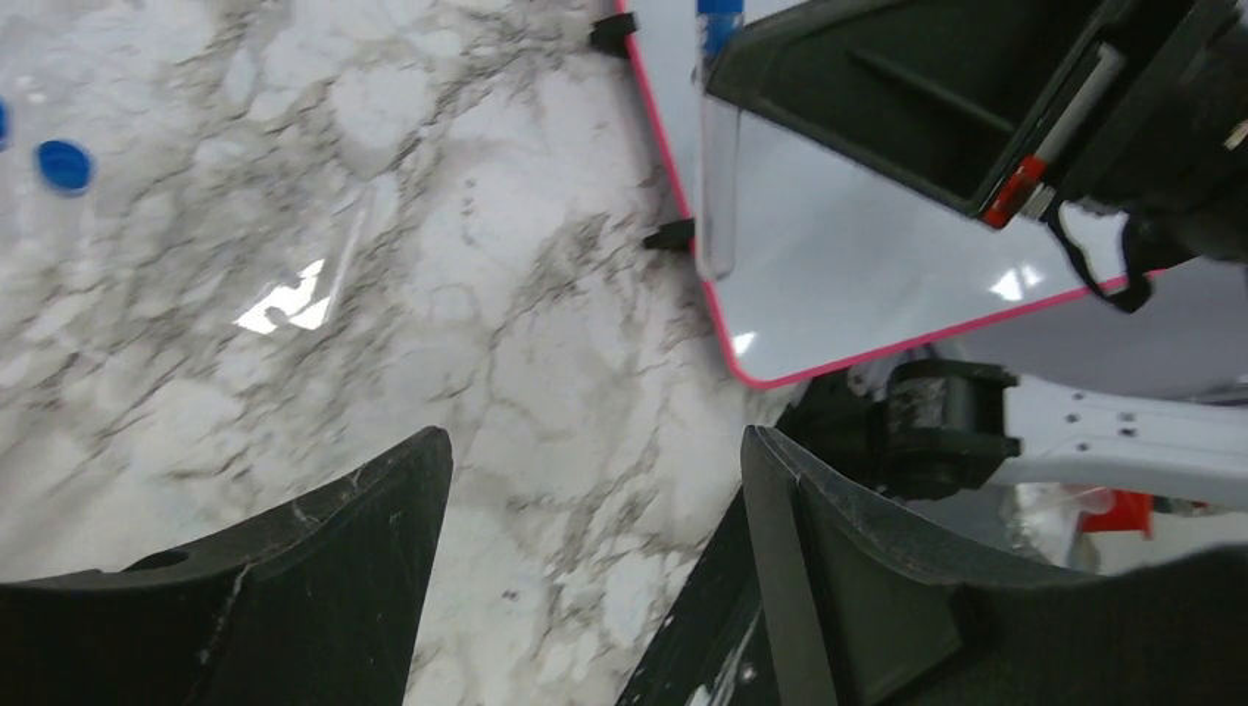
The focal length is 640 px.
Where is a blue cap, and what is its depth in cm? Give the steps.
Location: (66, 169)
Opposite edges: (64, 141), (64, 194)
Apparent size = 194 - 141 = 53 px
Actual size: about 1.5 cm
Depth = focal length * actual size / apparent size = 640 * 1.5 / 53 = 18.1 cm
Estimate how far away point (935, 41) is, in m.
0.17
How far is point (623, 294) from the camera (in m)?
0.43
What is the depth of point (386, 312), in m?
0.32
